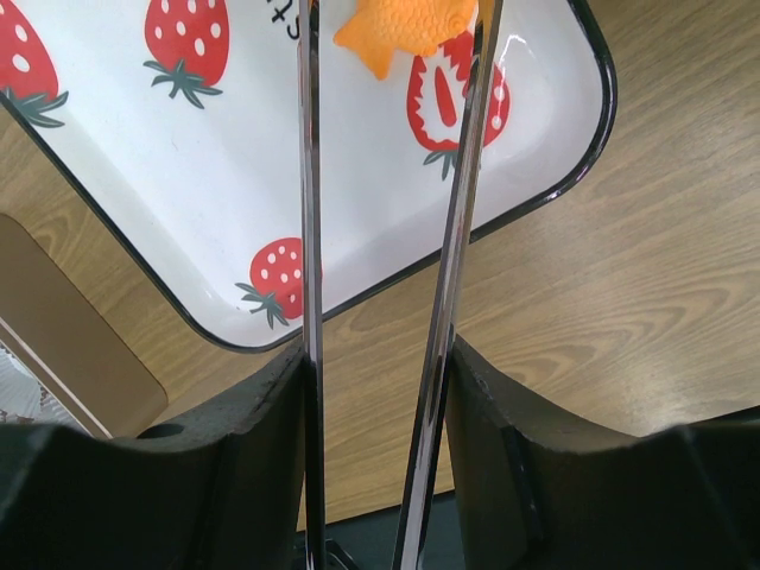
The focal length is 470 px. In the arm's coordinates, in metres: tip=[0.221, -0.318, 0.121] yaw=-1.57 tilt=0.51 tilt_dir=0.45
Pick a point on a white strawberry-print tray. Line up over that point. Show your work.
White strawberry-print tray: at (162, 101)
Where the gripper would land: (423, 248)
Error right in the image ≈ -0.143 m
Error up in the image ≈ 0.069 m
Image right, in the arm's axes = (cos(yaw), sin(yaw)) = (cos(-1.57), sin(-1.57)) = (0.001, -1.000)
Image up, in the arm's axes = (-sin(yaw), cos(yaw)) = (1.000, 0.001)
Move = error right × image right + error up × image up = -0.143 × (0.001, -1.000) + 0.069 × (1.000, 0.001) = (0.069, 0.143) m
Goal = tip + move = (0.221, -0.318) + (0.069, 0.143) = (0.290, -0.175) m
Length of the move = √(0.069² + 0.143²) = 0.159 m
Lined up before moving (within 0.02 m)? 0.159 ≥ 0.02, so no
